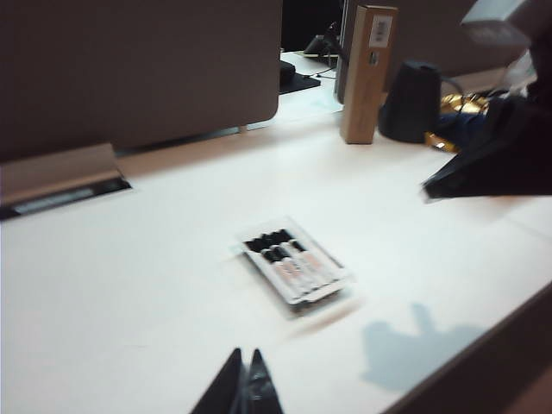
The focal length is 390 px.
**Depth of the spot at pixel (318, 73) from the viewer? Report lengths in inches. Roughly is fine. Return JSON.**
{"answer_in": 59}

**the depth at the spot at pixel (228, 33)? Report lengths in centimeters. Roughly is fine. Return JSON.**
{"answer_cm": 83}

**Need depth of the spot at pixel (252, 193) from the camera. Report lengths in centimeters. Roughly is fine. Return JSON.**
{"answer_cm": 74}

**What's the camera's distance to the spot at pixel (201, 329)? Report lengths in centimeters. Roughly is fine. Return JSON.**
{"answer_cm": 47}

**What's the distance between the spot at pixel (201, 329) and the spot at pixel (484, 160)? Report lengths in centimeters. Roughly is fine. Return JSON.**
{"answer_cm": 36}

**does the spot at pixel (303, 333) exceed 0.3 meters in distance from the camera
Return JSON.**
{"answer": true}

